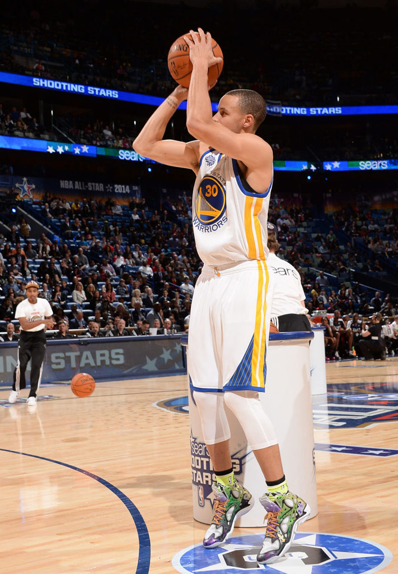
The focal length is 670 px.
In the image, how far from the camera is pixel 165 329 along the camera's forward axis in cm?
1662

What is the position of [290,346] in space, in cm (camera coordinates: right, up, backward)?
(50, -33, -372)

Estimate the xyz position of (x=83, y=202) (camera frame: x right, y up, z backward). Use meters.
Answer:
(-5.04, 3.69, -29.27)

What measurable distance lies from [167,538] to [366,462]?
2.27m

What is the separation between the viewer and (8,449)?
6426 mm

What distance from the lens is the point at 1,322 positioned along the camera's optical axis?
52.2 feet

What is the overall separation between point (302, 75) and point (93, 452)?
113 feet

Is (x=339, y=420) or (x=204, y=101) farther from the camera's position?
(x=339, y=420)

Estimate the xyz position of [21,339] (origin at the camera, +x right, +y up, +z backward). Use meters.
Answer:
(-2.80, -0.84, -10.64)

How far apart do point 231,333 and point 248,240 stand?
478mm

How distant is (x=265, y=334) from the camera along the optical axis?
3291 millimetres

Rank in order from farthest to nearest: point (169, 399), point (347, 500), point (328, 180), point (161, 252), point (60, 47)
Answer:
1. point (328, 180)
2. point (60, 47)
3. point (161, 252)
4. point (169, 399)
5. point (347, 500)

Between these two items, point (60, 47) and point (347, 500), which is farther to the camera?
point (60, 47)

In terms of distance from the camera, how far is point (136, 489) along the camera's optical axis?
181 inches

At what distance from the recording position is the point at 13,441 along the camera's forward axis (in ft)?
22.5

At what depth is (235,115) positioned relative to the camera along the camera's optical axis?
11.4 feet

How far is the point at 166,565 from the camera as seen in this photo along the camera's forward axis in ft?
9.72

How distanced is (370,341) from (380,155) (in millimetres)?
19695

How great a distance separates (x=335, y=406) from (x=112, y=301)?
11.1m

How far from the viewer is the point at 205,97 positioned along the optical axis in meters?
3.29

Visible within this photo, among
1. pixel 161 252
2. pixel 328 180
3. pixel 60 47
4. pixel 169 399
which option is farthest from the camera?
pixel 328 180

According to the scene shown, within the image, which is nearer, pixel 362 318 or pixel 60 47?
pixel 362 318

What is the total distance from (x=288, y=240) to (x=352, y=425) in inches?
972
